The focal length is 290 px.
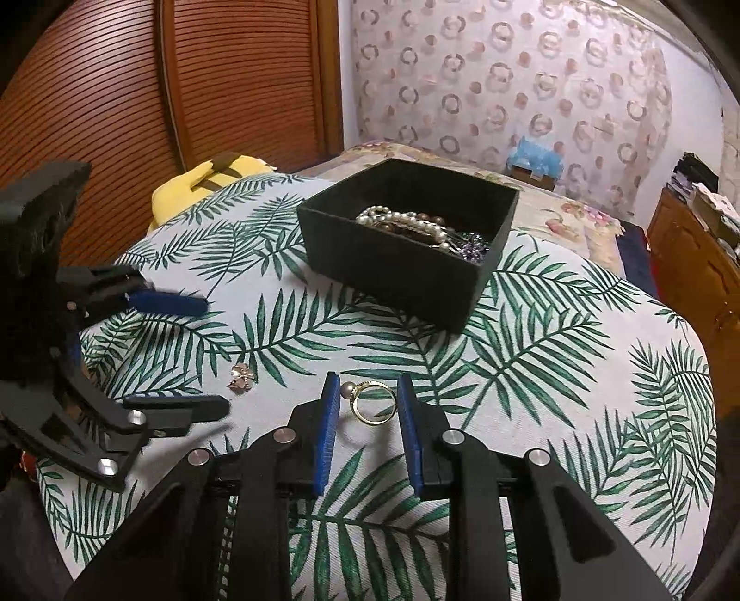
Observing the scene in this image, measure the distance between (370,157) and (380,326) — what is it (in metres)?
1.21

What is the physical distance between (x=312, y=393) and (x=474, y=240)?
0.16m

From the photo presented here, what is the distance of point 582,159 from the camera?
1269 millimetres

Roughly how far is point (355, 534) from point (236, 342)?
13.7 centimetres

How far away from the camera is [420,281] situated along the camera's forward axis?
0.16 metres

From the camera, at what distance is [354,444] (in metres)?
0.13

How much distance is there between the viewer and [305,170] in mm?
1048

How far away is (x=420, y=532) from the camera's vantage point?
9.8 cm

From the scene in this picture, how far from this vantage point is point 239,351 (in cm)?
17.1

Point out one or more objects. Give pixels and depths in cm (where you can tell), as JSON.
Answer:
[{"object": "pearl", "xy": [373, 401], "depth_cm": 14.6}, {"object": "black open box", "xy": [407, 273], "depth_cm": 16.1}, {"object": "yellow plush toy", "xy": [208, 180], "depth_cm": 58.3}, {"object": "wooden slatted doors", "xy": [208, 83]}, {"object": "small rose-gold brooch", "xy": [242, 377], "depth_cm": 15.1}]

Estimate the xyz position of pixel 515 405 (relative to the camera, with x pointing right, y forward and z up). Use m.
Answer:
(0.081, 0.137, -0.052)

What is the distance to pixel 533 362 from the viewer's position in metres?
0.15

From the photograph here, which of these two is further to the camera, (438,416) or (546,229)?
(546,229)

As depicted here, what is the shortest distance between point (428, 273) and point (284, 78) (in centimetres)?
119.2

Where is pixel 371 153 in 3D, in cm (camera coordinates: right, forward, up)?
(1.1, 118.9, 74.0)

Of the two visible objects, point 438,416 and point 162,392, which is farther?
point 162,392

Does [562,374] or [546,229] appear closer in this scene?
[562,374]

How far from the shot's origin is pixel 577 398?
133mm
